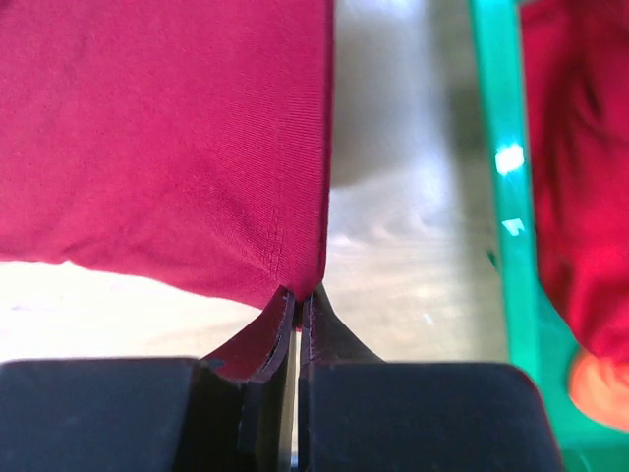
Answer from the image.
So how far away from us is the surface at 283,16 in this picture? A rough figure will do. Reply in plain English.
=> About 6 inches.
Identify the one closer to the camera: the surface at 455,140 or the surface at 563,128. Reply in plain English.
=> The surface at 563,128.
Tell me: the surface at 614,67 or the surface at 227,99, which is nearer the camera? Reply in plain English.
=> The surface at 614,67.
Report the depth value at the surface at 565,147. A rough figure will do. Reply in plain English.
=> 6 inches, roughly.
how far the surface at 366,231 from the surface at 563,128
A rough figure will do. Reply in plain English.
=> ~4 inches
Compute the depth of the surface at 366,231 in camera coordinates. A rough figure will do. Reply in plain English.
=> About 9 inches.
